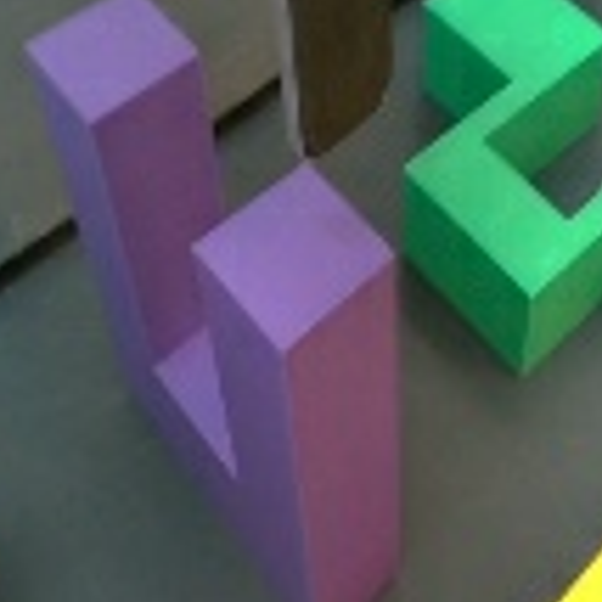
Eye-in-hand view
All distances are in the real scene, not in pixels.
How far is the spot at pixel (188, 582) away from the spot at pixel (272, 447)? Answer in a sentence.
It's about 3.0 inches.

Estimate how far from the lens the spot at pixel (188, 582) is. Tell me briefly.
Somewhere near 10.3 inches.

I'd like the distance from the camera to the spot at pixel (272, 447). Tell me briefly.
Roughly 7.9 inches.

What is the depth value of the spot at pixel (205, 19)? Tell me briefly.
Maybe 14.3 inches.

